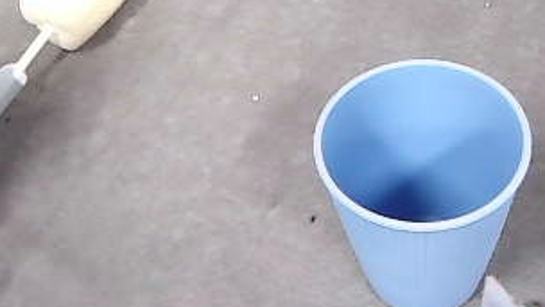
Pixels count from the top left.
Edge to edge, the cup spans 77 millimetres.
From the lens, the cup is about 368 millimetres away.
